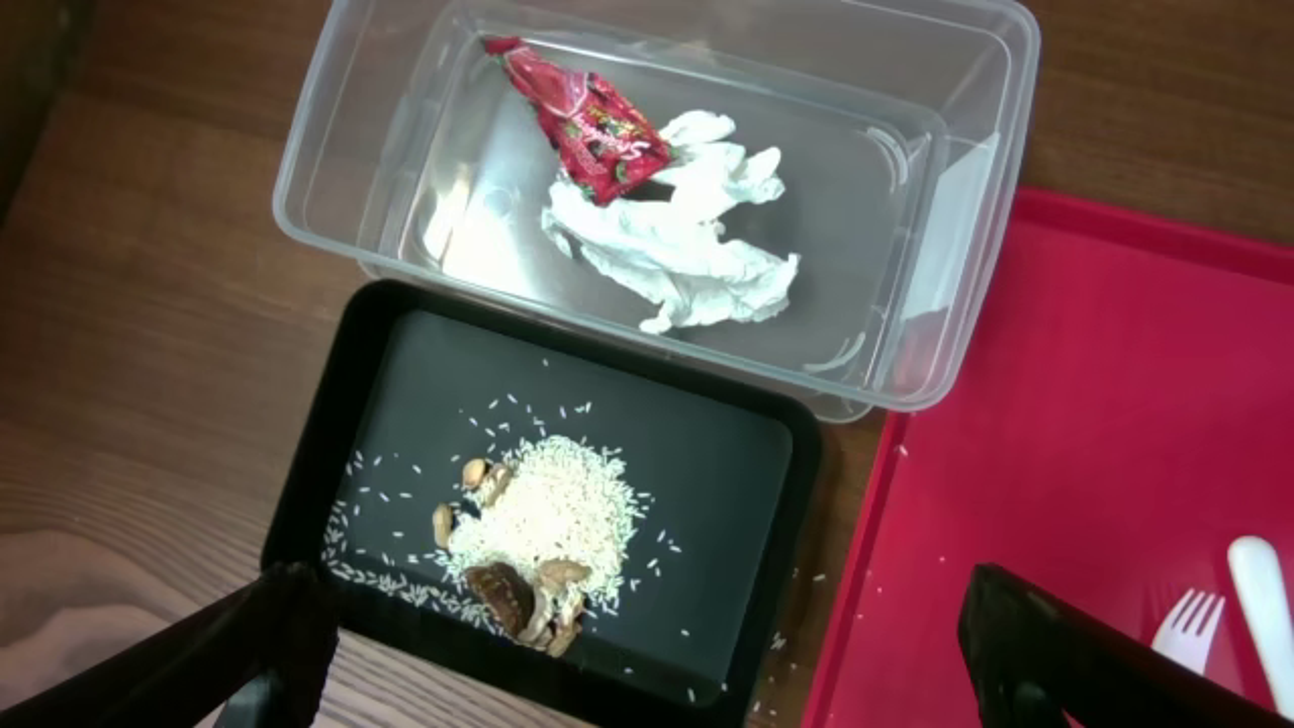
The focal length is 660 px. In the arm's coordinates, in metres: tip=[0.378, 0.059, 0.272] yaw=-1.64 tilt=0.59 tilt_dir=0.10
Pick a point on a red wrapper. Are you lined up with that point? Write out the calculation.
Red wrapper: pixel (613, 150)
Going straight down, the gripper lands at: (699, 489)
Error right in the image ≈ -0.046 m
Error up in the image ≈ 0.185 m
Image right, in the arm's axes = (cos(yaw), sin(yaw)) = (cos(-1.64), sin(-1.64)) = (-0.069, -0.998)
Image up, in the arm's axes = (-sin(yaw), cos(yaw)) = (0.998, -0.069)
Move = error right × image right + error up × image up = -0.046 × (-0.069, -0.998) + 0.185 × (0.998, -0.069) = (0.188, 0.033) m
Goal = tip + move = (0.378, 0.059) + (0.188, 0.033) = (0.566, 0.092) m
Length of the move = √(0.188² + 0.033²) = 0.191 m
Lined up (within 0.02 m)? 0.191 ≥ 0.02, so no
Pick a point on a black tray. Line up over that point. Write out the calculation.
Black tray: pixel (433, 356)
Going straight down, the gripper lands at: (699, 489)
Error right in the image ≈ -0.158 m
Error up in the image ≈ 0.075 m
Image right, in the arm's axes = (cos(yaw), sin(yaw)) = (cos(-1.64), sin(-1.64)) = (-0.069, -0.998)
Image up, in the arm's axes = (-sin(yaw), cos(yaw)) = (0.998, -0.069)
Move = error right × image right + error up × image up = -0.158 × (-0.069, -0.998) + 0.075 × (0.998, -0.069) = (0.086, 0.153) m
Goal = tip + move = (0.378, 0.059) + (0.086, 0.153) = (0.464, 0.212) m
Length of the move = √(0.086² + 0.153²) = 0.176 m
Lined up already (within 0.02 m)? 0.176 ≥ 0.02, so no
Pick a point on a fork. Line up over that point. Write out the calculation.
Fork: pixel (1183, 638)
Going straight down, the gripper lands at: (699, 489)
Error right in the image ≈ 0.249 m
Error up in the image ≈ -0.071 m
Image right, in the arm's axes = (cos(yaw), sin(yaw)) = (cos(-1.64), sin(-1.64)) = (-0.069, -0.998)
Image up, in the arm's axes = (-sin(yaw), cos(yaw)) = (0.998, -0.069)
Move = error right × image right + error up × image up = 0.249 × (-0.069, -0.998) + (-0.071) × (0.998, -0.069) = (-0.088, -0.244) m
Goal = tip + move = (0.378, 0.059) + (-0.088, -0.244) = (0.290, -0.185) m
Length of the move = √((-0.088)² + (-0.244)²) = 0.259 m
Lined up already (within 0.02 m)? 0.259 ≥ 0.02, so no
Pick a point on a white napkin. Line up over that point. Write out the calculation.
White napkin: pixel (716, 282)
Going straight down, the gripper lands at: (699, 489)
Error right in the image ≈ 0.010 m
Error up in the image ≈ 0.111 m
Image right, in the arm's axes = (cos(yaw), sin(yaw)) = (cos(-1.64), sin(-1.64)) = (-0.069, -0.998)
Image up, in the arm's axes = (-sin(yaw), cos(yaw)) = (0.998, -0.069)
Move = error right × image right + error up × image up = 0.010 × (-0.069, -0.998) + 0.111 × (0.998, -0.069) = (0.110, -0.018) m
Goal = tip + move = (0.378, 0.059) + (0.110, -0.018) = (0.488, 0.041) m
Length of the move = √(0.110² + (-0.018)²) = 0.111 m
Lined up already (within 0.02 m)? 0.111 ≥ 0.02, so no
